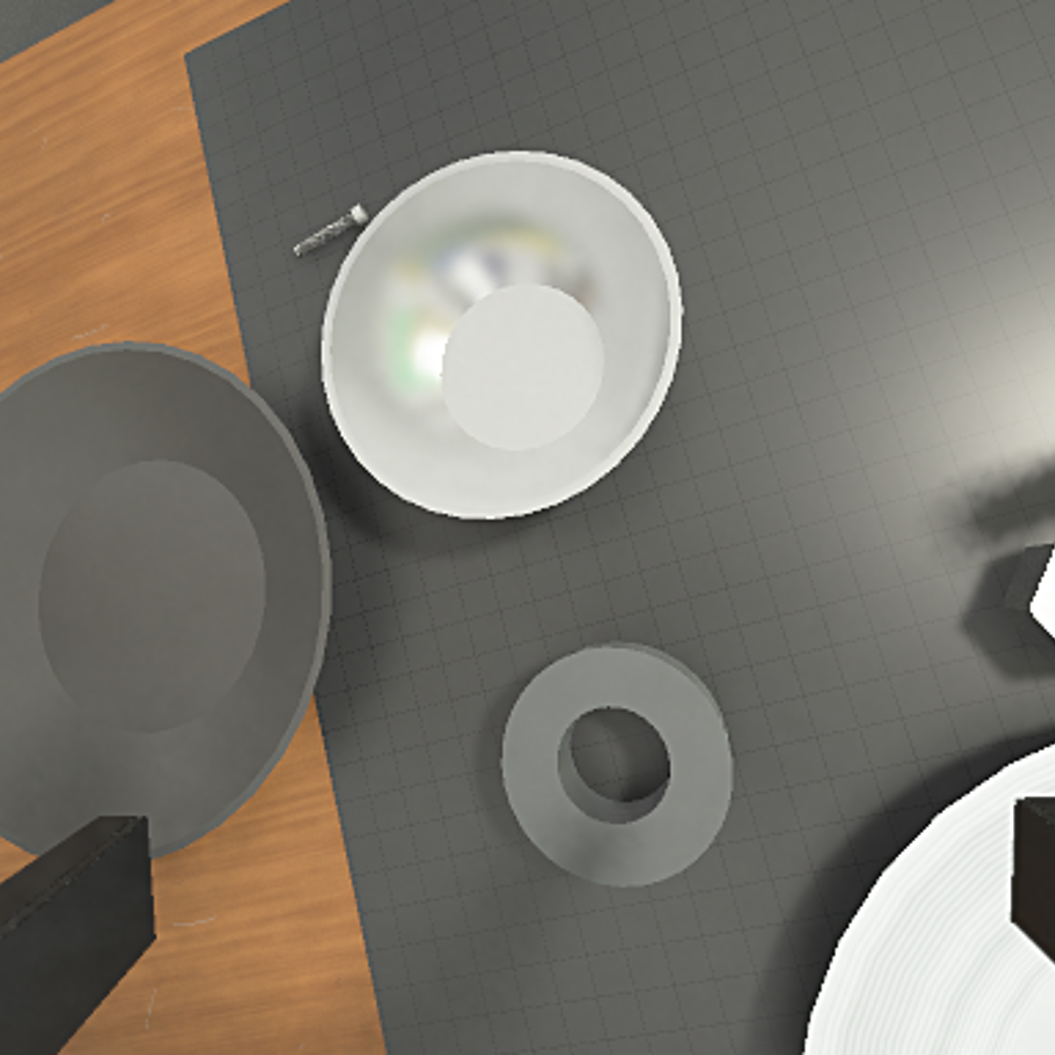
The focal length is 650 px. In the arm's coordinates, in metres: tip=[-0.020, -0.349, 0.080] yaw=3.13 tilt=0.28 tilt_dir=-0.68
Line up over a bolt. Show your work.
Bolt: at (333, 232)
Where the gripper would land: (649, 715)
Error right in the picture ~ -0.110 m
Error up in the picture ~ 0.167 m
Picture right, in the arm's axes = (cos(yaw), sin(yaw)) = (cos(3.13), sin(3.13)) = (-1.000, 0.012)
Picture up, in the arm's axes = (-sin(yaw), cos(yaw)) = (-0.012, -1.000)
Move = error right * picture right + error up * picture up = -0.110 * (-1.000, 0.012) + 0.167 * (-0.012, -1.000) = (0.108, -0.168) m
Target = tip + move = (-0.020, -0.349) + (0.108, -0.168) = (0.088, -0.517) m
Distance to move = sqrt(0.108**2 + (-0.168)**2) = 0.200 m
Already lined up (within 0.02 m)? 0.200 >= 0.02, so no
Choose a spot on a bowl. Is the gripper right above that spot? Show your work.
Bowl: at (501, 333)
Where the gripper would land: (649, 715)
Error right in the picture ~ -0.046 m
Error up in the picture ~ 0.121 m
Picture right, in the arm's axes = (cos(yaw), sin(yaw)) = (cos(3.13), sin(3.13)) = (-1.000, 0.012)
Picture up, in the arm's axes = (-sin(yaw), cos(yaw)) = (-0.012, -1.000)
Move = error right * picture right + error up * picture up = -0.046 * (-1.000, 0.012) + 0.121 * (-0.012, -1.000) = (0.045, -0.122) m
Target = tip + move = (-0.020, -0.349) + (0.045, -0.122) = (0.025, -0.471) m
Distance to move = sqrt(0.045**2 + (-0.122)**2) = 0.130 m
Lined up (within 0.02 m)? 0.130 >= 0.02, so no
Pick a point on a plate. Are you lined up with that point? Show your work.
Plate: at (116, 597)
Where the gripper would land: (649, 715)
Error right in the picture ~ -0.198 m
Error up in the picture ~ 0.036 m
Picture right, in the arm's axes = (cos(yaw), sin(yaw)) = (cos(3.13), sin(3.13)) = (-1.000, 0.012)
Picture up, in the arm's axes = (-sin(yaw), cos(yaw)) = (-0.012, -1.000)
Move = error right * picture right + error up * picture up = -0.198 * (-1.000, 0.012) + 0.036 * (-0.012, -1.000) = (0.198, -0.038) m
Target = tip + move = (-0.020, -0.349) + (0.198, -0.038) = (0.178, -0.387) m
Distance to move = sqrt(0.198**2 + (-0.038)**2) = 0.202 m
Lined up (within 0.02 m)? 0.202 >= 0.02, so no
